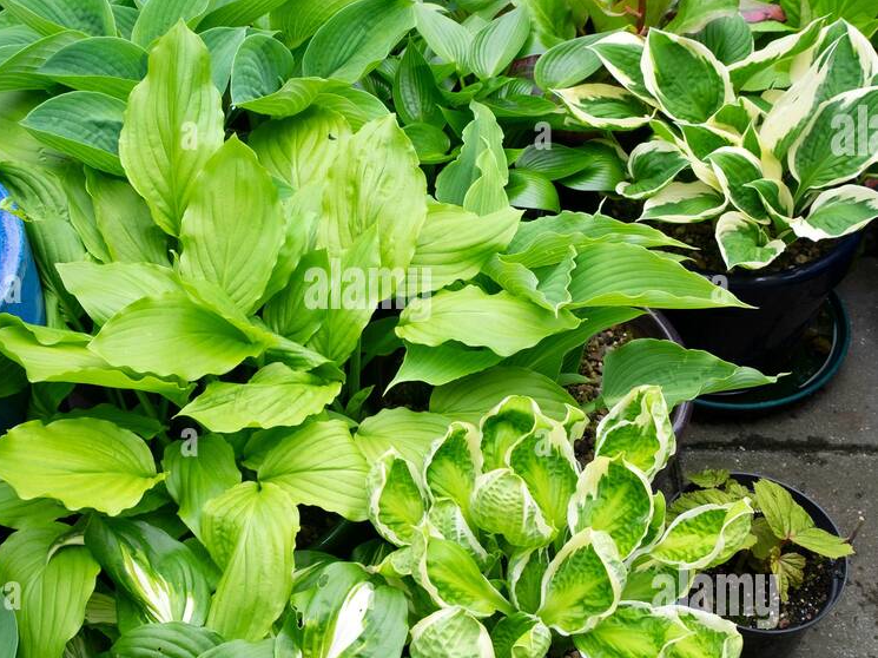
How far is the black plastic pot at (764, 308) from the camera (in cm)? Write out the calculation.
Opposite edges: (687, 348), (862, 233)
Physical size ≈ 35.9 cm
Apparent size = √((862 - 687)² + (348 - 233)²) = 209 px
Focal length ≈ 1060 px
Distance from the camera = focal length · physical size / apparent size = 1060 · 35.9 / 209 = 182.1 cm
